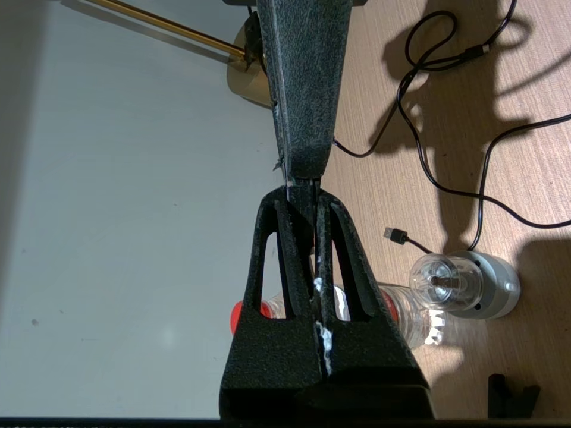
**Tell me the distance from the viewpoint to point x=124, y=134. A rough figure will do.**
53 cm

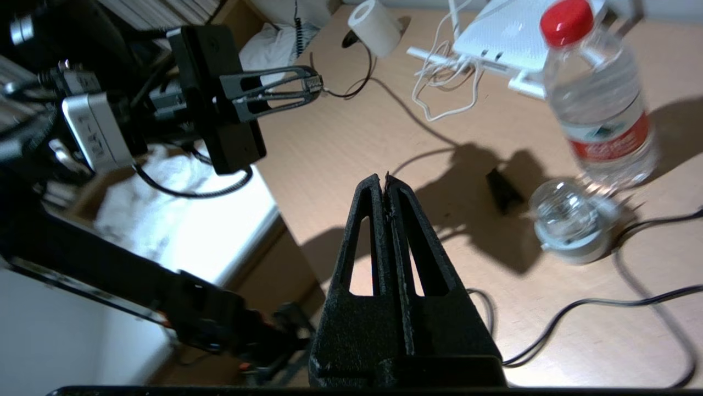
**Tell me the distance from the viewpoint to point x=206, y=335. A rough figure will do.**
57 cm

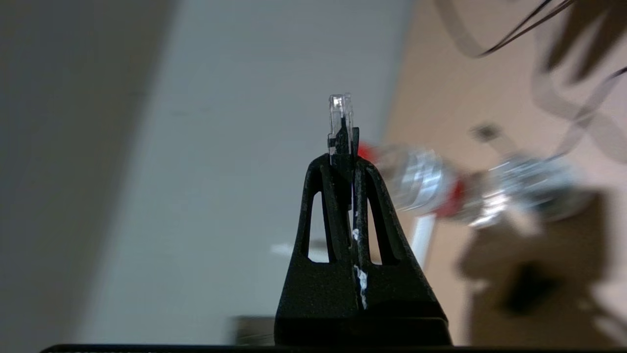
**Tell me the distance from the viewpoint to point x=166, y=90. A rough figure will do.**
42 cm

